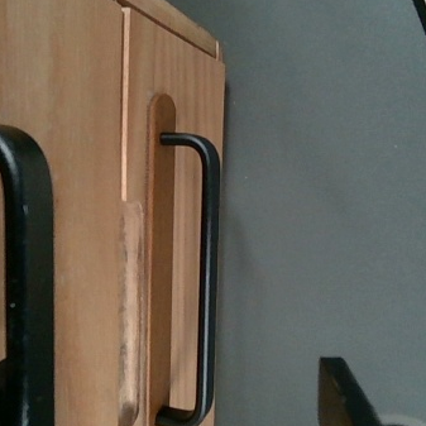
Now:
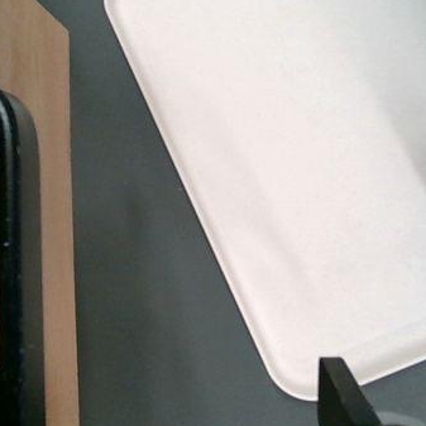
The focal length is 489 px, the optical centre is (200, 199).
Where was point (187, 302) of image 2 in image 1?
out of view
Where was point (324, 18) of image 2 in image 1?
out of view
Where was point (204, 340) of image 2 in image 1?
out of view
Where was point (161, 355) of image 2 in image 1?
[421, 343]
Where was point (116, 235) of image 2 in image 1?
[381, 206]
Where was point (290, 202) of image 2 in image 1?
out of view
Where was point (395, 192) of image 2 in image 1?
out of view
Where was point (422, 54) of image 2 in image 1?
out of view
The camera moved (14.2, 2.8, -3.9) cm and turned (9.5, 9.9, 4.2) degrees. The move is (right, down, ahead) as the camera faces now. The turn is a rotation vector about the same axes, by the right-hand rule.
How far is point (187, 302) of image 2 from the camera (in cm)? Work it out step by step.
Match in image 1: out of view, so can't triangulate
Depth by eye ≈ 39.4 cm
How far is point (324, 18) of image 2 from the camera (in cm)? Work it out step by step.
Match in image 1: out of view, so can't triangulate
Depth by eye ≈ 38.5 cm
